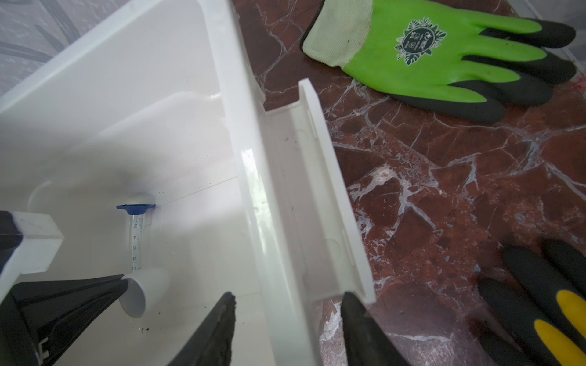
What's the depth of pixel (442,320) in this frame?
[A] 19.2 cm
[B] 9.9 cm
[A]
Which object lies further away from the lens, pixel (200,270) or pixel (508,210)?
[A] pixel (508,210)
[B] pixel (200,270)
[B]
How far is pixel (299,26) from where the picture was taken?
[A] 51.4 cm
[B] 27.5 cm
[B]
